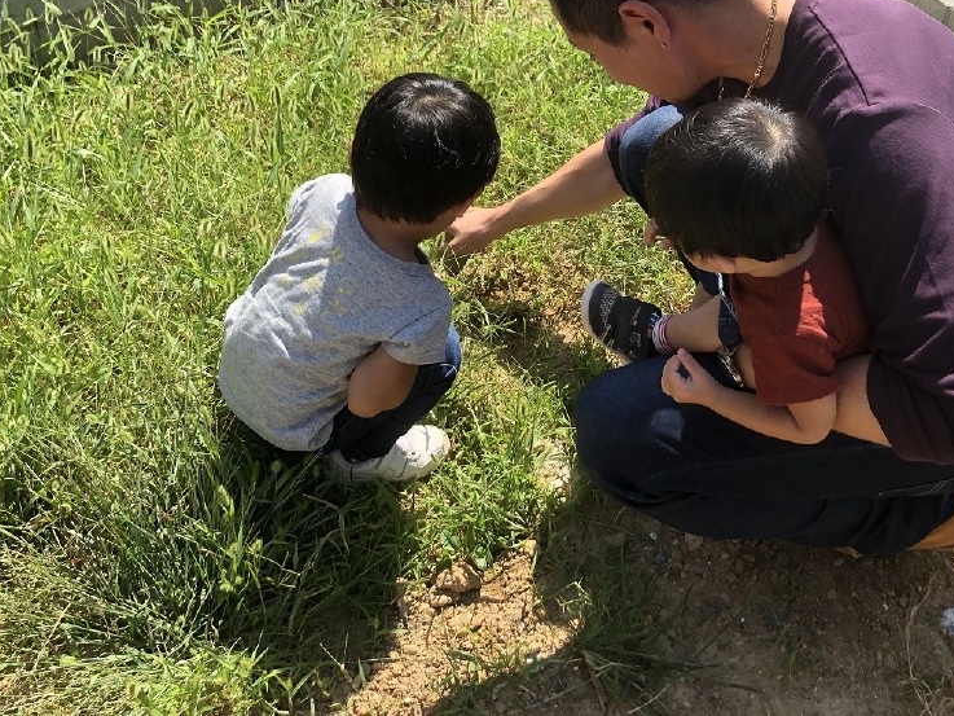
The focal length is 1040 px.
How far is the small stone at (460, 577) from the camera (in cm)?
206.1
